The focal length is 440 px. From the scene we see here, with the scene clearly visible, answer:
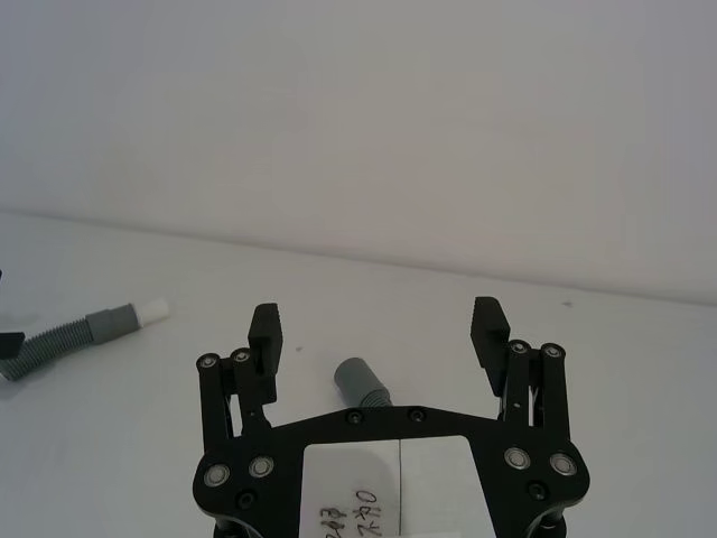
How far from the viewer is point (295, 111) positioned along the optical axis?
46.0cm

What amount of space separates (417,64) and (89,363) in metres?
0.407

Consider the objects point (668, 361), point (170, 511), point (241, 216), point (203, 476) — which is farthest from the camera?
point (241, 216)

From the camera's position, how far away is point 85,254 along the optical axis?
0.524 m

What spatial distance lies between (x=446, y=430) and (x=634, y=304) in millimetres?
483

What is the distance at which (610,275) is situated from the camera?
516 mm

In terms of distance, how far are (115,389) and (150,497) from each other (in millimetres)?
109

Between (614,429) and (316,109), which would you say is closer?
(614,429)

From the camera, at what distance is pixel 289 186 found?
1.676 ft

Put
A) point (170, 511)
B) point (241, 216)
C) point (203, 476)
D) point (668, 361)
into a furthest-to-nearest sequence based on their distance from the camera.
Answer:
point (241, 216)
point (668, 361)
point (170, 511)
point (203, 476)

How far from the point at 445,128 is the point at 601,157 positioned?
16.1 centimetres

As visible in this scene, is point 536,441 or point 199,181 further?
point 199,181

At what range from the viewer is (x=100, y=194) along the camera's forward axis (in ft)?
1.821

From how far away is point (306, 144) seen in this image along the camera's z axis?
47.8 cm

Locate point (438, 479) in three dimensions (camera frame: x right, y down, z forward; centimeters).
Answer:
(1.9, 5.0, 10.4)

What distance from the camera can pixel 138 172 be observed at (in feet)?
1.735

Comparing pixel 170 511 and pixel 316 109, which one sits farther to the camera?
pixel 316 109

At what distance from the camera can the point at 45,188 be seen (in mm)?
560

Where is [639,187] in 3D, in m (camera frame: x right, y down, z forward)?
(0.291, -0.085, 0.457)

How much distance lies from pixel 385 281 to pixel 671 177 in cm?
31.7

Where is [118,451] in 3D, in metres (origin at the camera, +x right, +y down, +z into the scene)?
(-0.179, 0.134, 0.322)

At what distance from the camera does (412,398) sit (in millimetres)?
376

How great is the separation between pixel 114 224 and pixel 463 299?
0.457 m
